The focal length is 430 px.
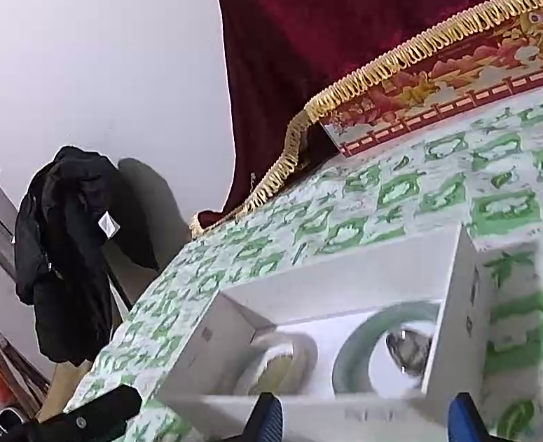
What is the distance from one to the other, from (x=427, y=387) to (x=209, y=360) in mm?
189

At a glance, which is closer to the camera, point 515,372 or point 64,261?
point 515,372

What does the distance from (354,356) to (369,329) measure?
0.017m

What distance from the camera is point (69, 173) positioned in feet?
3.310

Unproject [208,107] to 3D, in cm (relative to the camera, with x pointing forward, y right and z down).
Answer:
(93.9, -14.6, -25.3)

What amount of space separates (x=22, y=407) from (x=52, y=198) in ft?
6.538

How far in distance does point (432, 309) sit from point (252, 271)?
244 millimetres

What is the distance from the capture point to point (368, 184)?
420 millimetres

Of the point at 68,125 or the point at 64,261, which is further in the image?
the point at 68,125

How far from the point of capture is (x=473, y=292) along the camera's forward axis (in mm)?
176

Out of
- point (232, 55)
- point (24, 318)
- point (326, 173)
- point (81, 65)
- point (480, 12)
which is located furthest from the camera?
point (24, 318)

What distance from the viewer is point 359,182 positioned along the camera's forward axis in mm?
436

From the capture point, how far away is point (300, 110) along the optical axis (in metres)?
0.581

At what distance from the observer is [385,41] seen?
44.9 cm

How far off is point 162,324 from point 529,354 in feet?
1.360

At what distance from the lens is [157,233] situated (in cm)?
127.2

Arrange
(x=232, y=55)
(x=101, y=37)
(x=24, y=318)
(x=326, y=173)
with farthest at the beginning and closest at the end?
(x=24, y=318) > (x=101, y=37) > (x=232, y=55) > (x=326, y=173)

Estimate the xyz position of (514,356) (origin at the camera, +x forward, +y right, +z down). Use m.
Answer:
(0.158, 0.104, 0.057)

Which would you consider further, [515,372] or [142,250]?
[142,250]

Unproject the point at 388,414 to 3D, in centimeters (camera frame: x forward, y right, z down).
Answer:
(14.0, 4.1, 7.0)

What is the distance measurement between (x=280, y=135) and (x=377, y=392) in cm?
45.5

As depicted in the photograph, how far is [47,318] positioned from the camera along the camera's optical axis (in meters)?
1.044

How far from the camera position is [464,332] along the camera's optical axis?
0.159 meters
